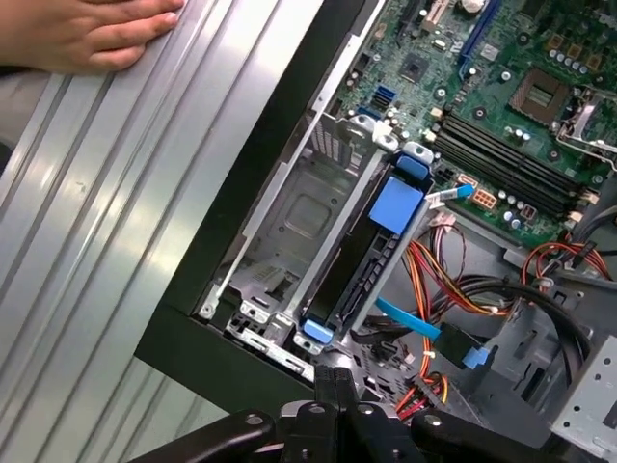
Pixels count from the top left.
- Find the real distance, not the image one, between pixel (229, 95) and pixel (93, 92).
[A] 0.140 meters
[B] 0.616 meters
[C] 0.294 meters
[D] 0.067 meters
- [A] 0.140 meters
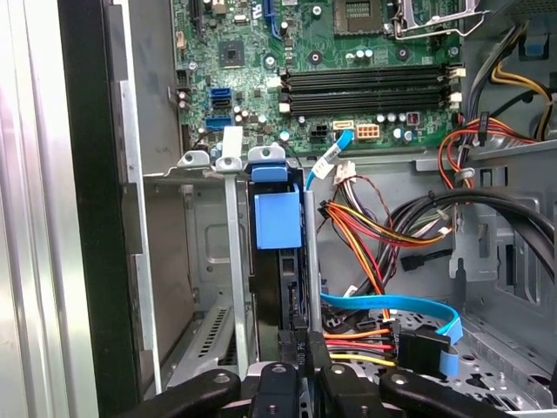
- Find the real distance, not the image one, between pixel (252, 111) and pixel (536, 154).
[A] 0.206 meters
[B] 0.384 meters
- [A] 0.206 meters
